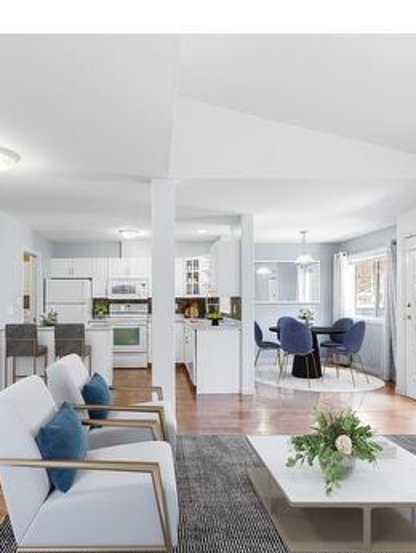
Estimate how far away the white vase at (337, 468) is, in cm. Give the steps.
Edge pixels: (319, 469), (355, 465)
Actual span ≈ 18.5 cm
Span in the image = sqrt((355 - 319)^2 + (469 - 465)^2) = 36 px
Focal length ≈ 460 px
Distance = focal length * actual span / span in the image = 460 * 18.5 / 36 = 236.4 cm
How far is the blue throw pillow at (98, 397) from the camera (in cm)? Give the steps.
Edge pixels: (90, 375), (105, 418)
Actual span ≈ 32.1 cm
Span in the image = sqrt((105 - 90)^2 + (418 - 375)^2) = 46 px
Distance = focal length * actual span / span in the image = 460 * 32.1 / 46 = 321.0 cm
